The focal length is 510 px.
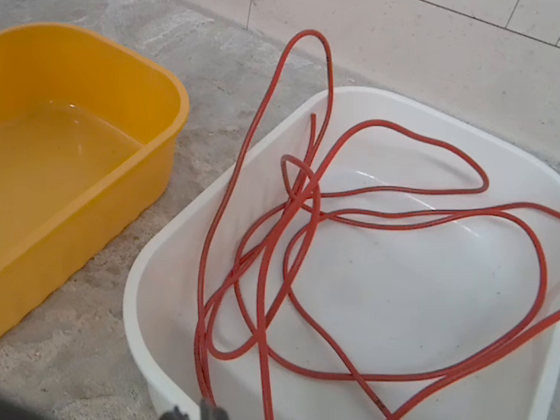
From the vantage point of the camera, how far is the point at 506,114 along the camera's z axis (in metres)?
0.477

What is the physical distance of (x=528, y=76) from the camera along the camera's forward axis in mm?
452

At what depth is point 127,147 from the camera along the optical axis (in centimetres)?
36.1

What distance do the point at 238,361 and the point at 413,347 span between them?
97 mm

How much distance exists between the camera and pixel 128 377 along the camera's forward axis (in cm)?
26.1

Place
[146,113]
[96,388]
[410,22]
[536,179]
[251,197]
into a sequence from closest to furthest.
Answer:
[96,388] → [251,197] → [536,179] → [146,113] → [410,22]

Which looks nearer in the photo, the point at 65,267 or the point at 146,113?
the point at 65,267

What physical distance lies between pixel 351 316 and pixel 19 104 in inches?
10.78

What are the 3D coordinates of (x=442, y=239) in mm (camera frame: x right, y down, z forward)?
(100, 16, 357)

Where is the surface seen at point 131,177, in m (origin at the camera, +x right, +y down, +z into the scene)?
(-0.083, -0.016, 0.271)

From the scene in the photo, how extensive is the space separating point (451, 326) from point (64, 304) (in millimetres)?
218

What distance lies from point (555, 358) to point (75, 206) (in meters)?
0.216

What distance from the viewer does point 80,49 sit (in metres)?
0.352

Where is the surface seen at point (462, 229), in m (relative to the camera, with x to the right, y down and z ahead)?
(0.113, 0.010, 0.359)

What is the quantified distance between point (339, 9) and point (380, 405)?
350 mm

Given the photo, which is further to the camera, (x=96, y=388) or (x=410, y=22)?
(x=410, y=22)

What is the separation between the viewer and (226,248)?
11.76 inches

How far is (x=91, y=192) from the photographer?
24.7 cm

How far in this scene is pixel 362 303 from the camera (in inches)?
12.47

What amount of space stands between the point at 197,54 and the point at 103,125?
0.452 ft

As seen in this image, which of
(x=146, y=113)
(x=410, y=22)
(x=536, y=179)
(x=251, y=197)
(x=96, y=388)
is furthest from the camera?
(x=410, y=22)

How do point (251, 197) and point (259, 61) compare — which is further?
point (259, 61)

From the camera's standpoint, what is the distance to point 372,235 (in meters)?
0.353
